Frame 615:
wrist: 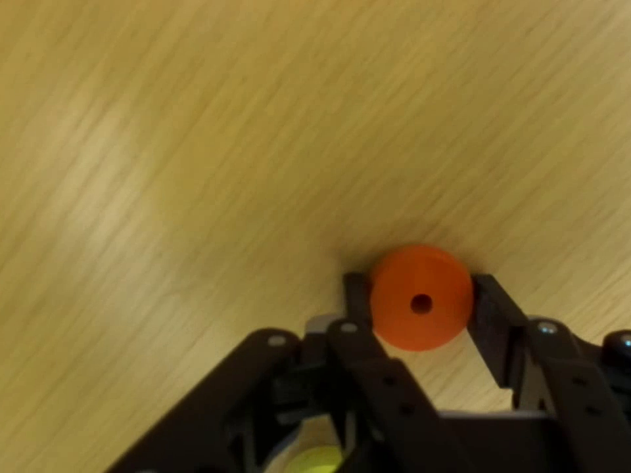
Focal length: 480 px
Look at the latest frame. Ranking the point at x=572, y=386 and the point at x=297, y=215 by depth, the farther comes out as the point at x=297, y=215.
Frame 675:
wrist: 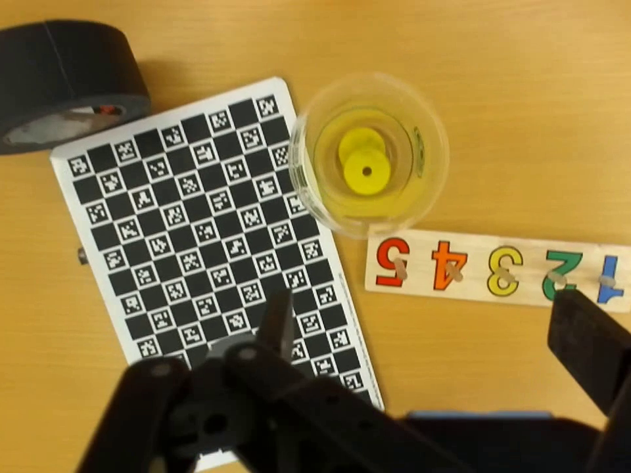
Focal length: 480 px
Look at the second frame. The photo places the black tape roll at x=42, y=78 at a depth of 12 inches.
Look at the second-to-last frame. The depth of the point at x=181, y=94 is 6 inches.
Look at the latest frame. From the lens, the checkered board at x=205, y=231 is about 16 inches away.
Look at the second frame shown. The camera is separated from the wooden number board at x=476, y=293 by 15 inches.
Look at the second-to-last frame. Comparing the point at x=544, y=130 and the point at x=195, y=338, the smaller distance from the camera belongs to the point at x=544, y=130.
